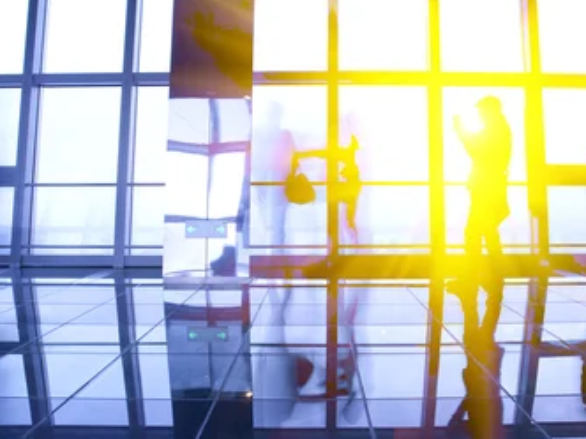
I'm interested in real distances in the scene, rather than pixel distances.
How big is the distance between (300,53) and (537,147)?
11.7ft

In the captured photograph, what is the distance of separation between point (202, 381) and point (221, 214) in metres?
4.19

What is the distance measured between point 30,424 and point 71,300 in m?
3.39

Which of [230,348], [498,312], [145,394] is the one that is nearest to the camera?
[145,394]

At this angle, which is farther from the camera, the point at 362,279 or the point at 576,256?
the point at 576,256

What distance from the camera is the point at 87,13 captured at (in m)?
9.36

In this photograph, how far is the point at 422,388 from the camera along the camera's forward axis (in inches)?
108

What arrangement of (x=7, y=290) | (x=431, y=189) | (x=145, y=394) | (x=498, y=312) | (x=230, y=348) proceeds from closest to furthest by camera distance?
1. (x=145, y=394)
2. (x=230, y=348)
3. (x=498, y=312)
4. (x=7, y=290)
5. (x=431, y=189)

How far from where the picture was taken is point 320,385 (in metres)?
2.85

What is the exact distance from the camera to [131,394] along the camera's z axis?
2.79 meters

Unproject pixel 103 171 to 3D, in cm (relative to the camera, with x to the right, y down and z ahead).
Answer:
(-269, -68, 913)

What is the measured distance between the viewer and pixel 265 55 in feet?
29.1

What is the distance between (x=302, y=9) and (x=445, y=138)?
9.01 feet

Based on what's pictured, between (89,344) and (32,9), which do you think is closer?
(89,344)

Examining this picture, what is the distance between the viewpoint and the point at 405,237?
8770mm

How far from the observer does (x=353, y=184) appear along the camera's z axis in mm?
8838

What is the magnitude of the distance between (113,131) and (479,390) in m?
7.50

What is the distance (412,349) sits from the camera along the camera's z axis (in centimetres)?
350

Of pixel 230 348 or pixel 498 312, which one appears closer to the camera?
pixel 230 348

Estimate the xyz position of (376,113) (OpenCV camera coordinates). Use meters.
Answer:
(1.19, -1.49, 8.82)

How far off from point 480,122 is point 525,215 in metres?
2.11

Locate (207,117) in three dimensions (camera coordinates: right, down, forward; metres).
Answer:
(-0.94, -1.13, 7.05)

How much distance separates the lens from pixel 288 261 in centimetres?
895
